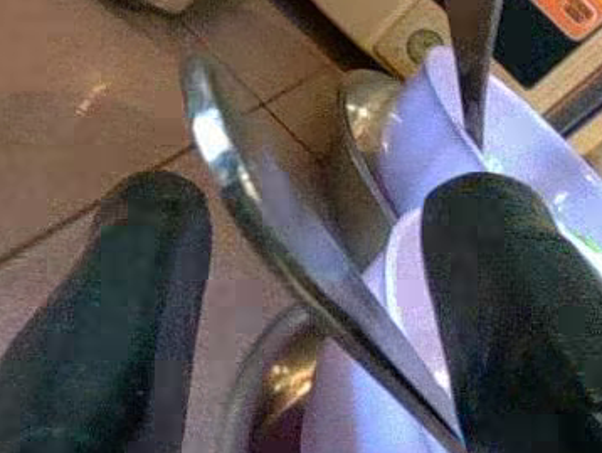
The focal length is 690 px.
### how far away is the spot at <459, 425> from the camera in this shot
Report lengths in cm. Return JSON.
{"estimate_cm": 8.6}

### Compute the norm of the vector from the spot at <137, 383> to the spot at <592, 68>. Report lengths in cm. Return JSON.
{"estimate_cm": 32.9}

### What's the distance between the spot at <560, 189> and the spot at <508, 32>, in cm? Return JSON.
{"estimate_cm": 8.3}

